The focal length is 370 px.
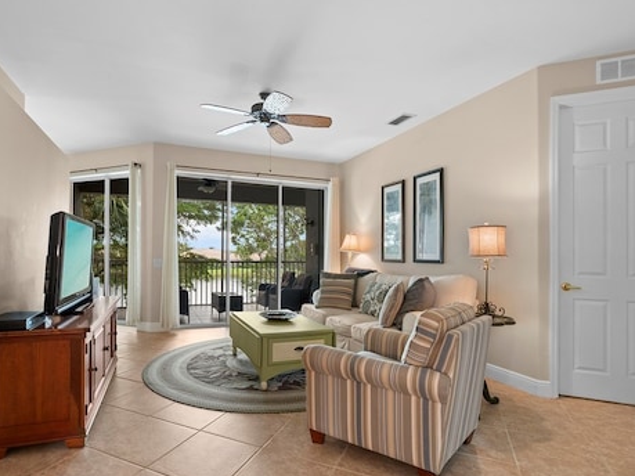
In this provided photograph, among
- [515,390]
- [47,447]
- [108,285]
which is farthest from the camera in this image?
[108,285]

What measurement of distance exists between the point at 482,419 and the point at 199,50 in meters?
3.36

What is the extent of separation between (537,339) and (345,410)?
2.02 meters

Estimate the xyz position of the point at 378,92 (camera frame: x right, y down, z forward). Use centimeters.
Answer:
(55, -137, 366)

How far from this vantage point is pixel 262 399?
280 centimetres

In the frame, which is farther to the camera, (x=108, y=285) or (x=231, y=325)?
(x=108, y=285)

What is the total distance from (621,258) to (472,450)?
198 cm

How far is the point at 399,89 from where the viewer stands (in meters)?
3.63

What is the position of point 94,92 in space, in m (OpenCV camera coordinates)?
(-2.15, -1.40, 3.48)

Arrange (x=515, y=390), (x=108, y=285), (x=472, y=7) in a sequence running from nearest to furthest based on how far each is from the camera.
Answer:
(x=472, y=7) → (x=515, y=390) → (x=108, y=285)

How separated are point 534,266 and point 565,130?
44.0 inches

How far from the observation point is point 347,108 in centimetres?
403

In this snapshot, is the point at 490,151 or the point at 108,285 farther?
the point at 108,285

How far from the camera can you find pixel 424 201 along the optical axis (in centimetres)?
453

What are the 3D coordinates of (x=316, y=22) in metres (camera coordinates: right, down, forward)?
(-0.02, -1.42, 2.56)

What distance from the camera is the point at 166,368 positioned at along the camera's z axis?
11.2ft

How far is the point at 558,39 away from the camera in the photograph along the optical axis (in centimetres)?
289

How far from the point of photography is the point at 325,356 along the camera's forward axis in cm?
209

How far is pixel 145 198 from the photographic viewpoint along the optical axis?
5.13 metres

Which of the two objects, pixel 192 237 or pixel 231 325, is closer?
pixel 231 325

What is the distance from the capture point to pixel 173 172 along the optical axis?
5.16m

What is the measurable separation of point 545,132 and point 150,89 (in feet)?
11.3

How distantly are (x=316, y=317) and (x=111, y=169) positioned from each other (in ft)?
12.1
